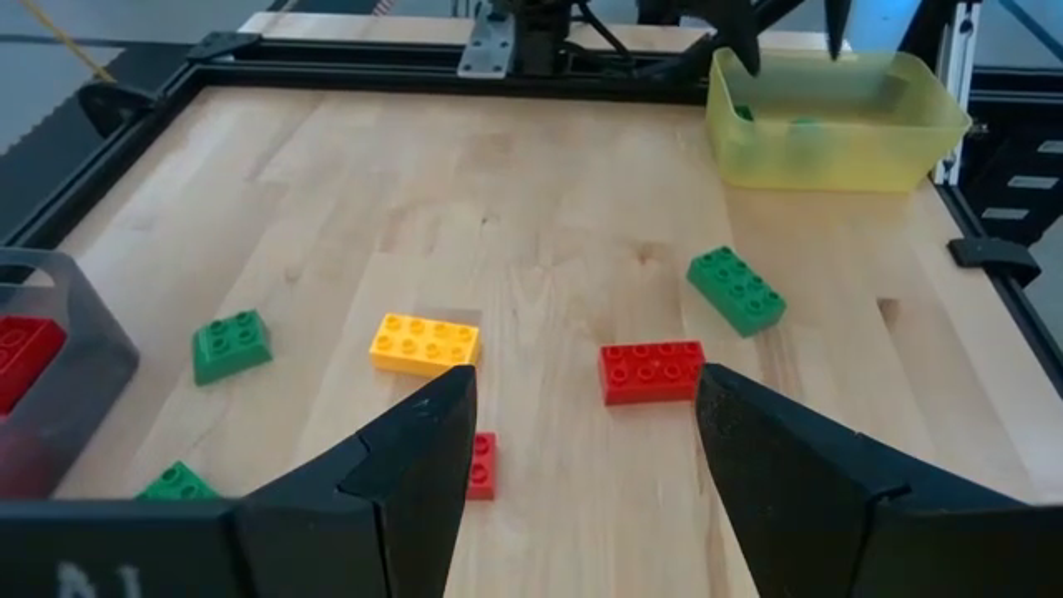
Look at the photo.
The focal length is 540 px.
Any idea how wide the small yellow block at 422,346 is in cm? About 3.6 cm
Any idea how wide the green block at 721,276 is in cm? About 3.6 cm
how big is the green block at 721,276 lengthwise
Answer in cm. About 6.7 cm
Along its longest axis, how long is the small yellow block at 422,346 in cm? About 6.7 cm
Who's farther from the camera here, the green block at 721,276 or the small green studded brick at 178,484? The green block
